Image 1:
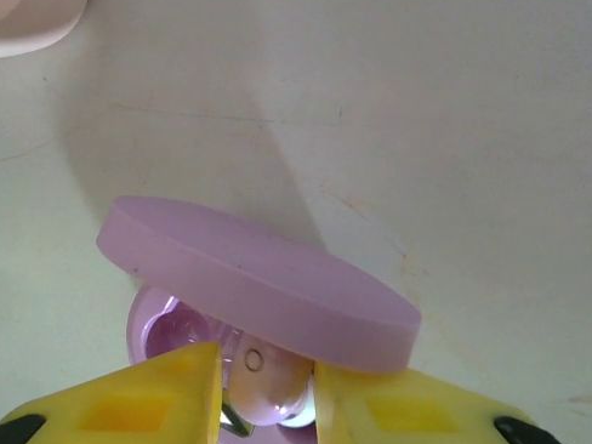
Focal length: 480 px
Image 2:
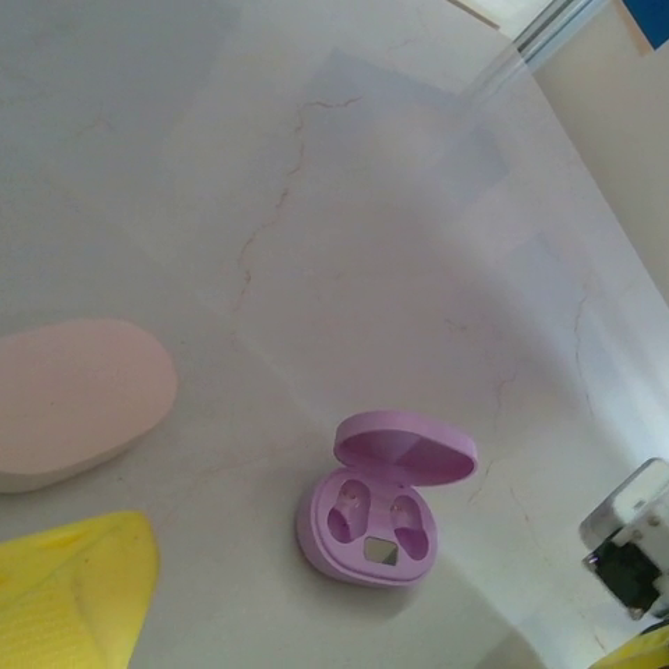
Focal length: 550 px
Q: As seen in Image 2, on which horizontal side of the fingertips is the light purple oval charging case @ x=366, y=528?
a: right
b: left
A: b
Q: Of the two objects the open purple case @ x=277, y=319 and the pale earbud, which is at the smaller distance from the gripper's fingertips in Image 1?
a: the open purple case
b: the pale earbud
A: b
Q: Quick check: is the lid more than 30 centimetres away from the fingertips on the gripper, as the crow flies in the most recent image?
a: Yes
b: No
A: b
